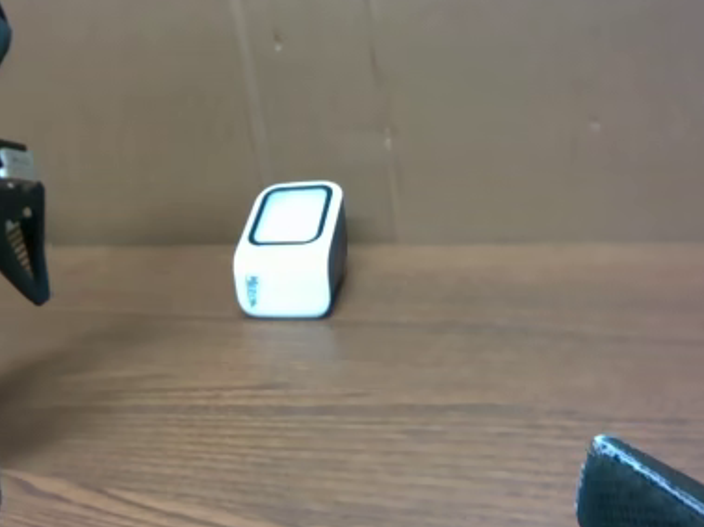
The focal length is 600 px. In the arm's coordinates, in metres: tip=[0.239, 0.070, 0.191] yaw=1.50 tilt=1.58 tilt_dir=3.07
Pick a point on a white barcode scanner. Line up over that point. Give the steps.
White barcode scanner: pixel (292, 251)
Where the gripper would land: below the image
Offset right in the image ≈ -0.022 m
Offset up in the image ≈ 0.412 m
Image right, in the arm's axes = (cos(yaw), sin(yaw)) = (cos(1.50), sin(1.50)) = (0.071, 0.997)
Image up, in the arm's axes = (-sin(yaw), cos(yaw)) = (-0.997, 0.071)
Move = offset right · image right + offset up · image up = -0.022 · (0.071, 0.997) + 0.412 · (-0.997, 0.071) = (-0.412, 0.007) m
New position = tip + move = (0.239, 0.070) + (-0.412, 0.007) = (-0.173, 0.077) m
Length of the move = √((-0.412)² + 0.007²) = 0.412 m
Lined up already (within 0.02 m)? 0.412 ≥ 0.02, so no
